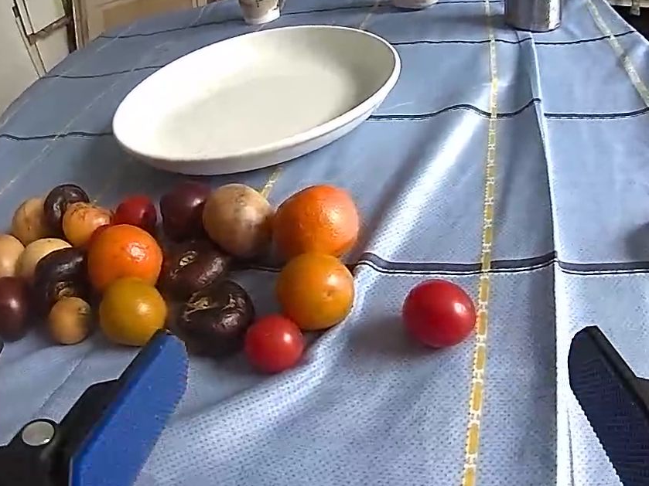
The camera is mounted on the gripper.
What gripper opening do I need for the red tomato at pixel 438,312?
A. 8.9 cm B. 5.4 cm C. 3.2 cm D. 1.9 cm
C

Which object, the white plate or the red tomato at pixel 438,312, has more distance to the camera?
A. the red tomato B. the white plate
B

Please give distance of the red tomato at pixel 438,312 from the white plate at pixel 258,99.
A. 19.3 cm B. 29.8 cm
B

